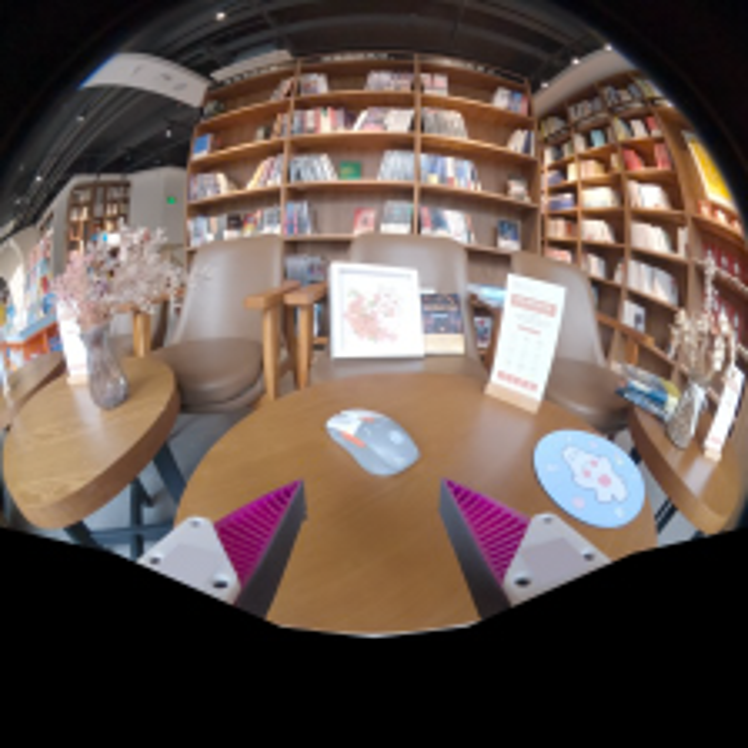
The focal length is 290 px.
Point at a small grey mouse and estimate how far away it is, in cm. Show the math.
Pixel: (372, 439)
Edge pixels: (354, 458), (390, 422)
Size in the image = √((390 − 354)² + (458 − 422)²) = 51 px
Real size ≈ 5.9 cm
Distance = focal length × real size / size in the image = 290 × 5.9 / 51 = 33.5 cm
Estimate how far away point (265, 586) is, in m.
0.078
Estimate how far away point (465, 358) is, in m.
0.904
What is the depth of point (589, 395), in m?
0.706
